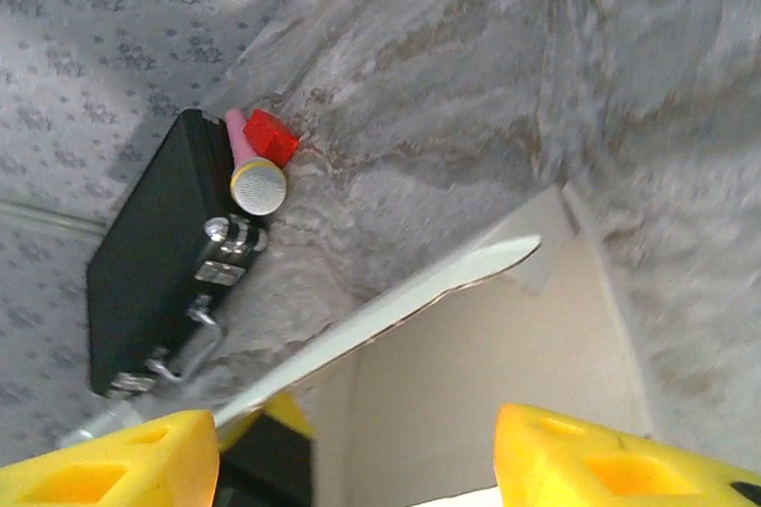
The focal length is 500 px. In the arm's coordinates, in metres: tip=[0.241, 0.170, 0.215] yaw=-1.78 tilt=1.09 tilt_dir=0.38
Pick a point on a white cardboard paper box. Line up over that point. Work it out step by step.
White cardboard paper box: at (513, 319)
Where the gripper would land: (689, 434)
Offset right in the image ~ -0.075 m
Offset up in the image ~ 0.065 m
Image right, in the arm's axes = (cos(yaw), sin(yaw)) = (cos(-1.78), sin(-1.78)) = (-0.208, -0.978)
Image up, in the arm's axes = (-sin(yaw), cos(yaw)) = (0.978, -0.208)
Move = offset right * image right + offset up * image up = -0.075 * (-0.208, -0.978) + 0.065 * (0.978, -0.208) = (0.079, 0.060) m
Target = tip + move = (0.241, 0.170) + (0.079, 0.060) = (0.320, 0.230) m
Distance to move = sqrt(0.079**2 + 0.060**2) = 0.099 m
Lined up before the move (within 0.02 m)? 0.099 >= 0.02, so no
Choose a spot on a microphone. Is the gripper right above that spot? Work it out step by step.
Microphone: at (259, 183)
Where the gripper would land: (689, 434)
Offset right in the image ~ -0.280 m
Offset up in the image ~ 0.223 m
Image right, in the arm's axes = (cos(yaw), sin(yaw)) = (cos(-1.78), sin(-1.78)) = (-0.208, -0.978)
Image up, in the arm's axes = (-sin(yaw), cos(yaw)) = (0.978, -0.208)
Move = offset right * image right + offset up * image up = -0.280 * (-0.208, -0.978) + 0.223 * (0.978, -0.208) = (0.276, 0.227) m
Target = tip + move = (0.241, 0.170) + (0.276, 0.227) = (0.517, 0.397) m
Distance to move = sqrt(0.276**2 + 0.227**2) = 0.357 m
Lined up (within 0.02 m)? 0.357 >= 0.02, so no
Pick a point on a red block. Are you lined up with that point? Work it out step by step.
Red block: at (269, 138)
Where the gripper would land: (689, 434)
Offset right in the image ~ -0.279 m
Offset up in the image ~ 0.274 m
Image right, in the arm's axes = (cos(yaw), sin(yaw)) = (cos(-1.78), sin(-1.78)) = (-0.208, -0.978)
Image up, in the arm's axes = (-sin(yaw), cos(yaw)) = (0.978, -0.208)
Move = offset right * image right + offset up * image up = -0.279 * (-0.208, -0.978) + 0.274 * (0.978, -0.208) = (0.326, 0.216) m
Target = tip + move = (0.241, 0.170) + (0.326, 0.216) = (0.567, 0.386) m
Distance to move = sqrt(0.326**2 + 0.216**2) = 0.391 m
Lined up (within 0.02 m)? 0.391 >= 0.02, so no
